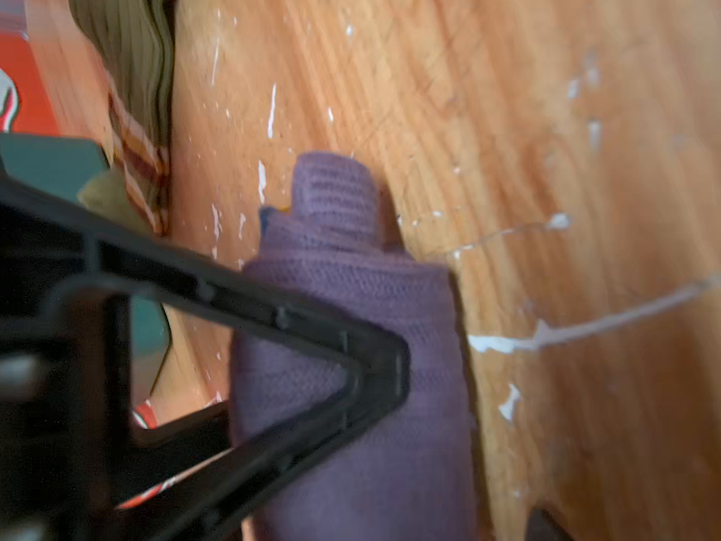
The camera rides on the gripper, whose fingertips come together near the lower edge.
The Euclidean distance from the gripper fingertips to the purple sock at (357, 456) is 2.2 cm.
